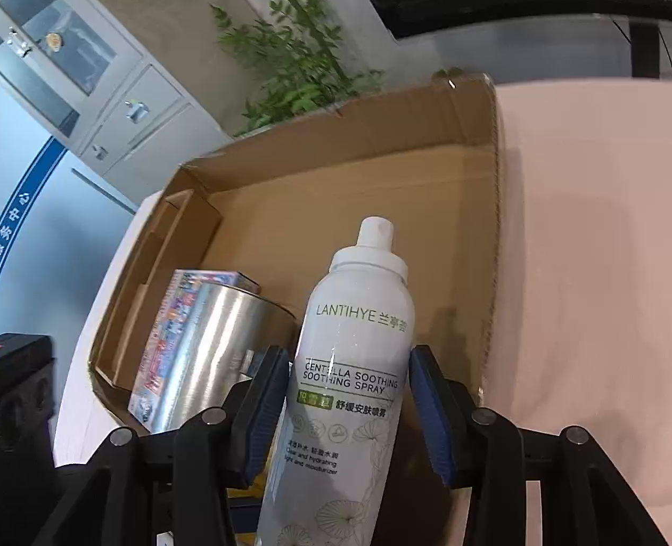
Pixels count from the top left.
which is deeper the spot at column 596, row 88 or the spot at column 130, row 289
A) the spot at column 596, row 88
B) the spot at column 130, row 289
B
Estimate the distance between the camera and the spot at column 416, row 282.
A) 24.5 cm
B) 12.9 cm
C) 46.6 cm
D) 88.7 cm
A
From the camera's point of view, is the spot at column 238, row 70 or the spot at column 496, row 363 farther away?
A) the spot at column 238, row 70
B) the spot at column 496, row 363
A
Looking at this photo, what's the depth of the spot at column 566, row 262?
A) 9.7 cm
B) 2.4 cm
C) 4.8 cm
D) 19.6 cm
D
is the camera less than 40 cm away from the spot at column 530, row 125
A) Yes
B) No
A
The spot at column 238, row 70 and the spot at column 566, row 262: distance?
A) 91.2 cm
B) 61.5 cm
A
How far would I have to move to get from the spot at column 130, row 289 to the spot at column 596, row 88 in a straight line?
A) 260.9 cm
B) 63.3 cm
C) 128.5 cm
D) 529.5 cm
B
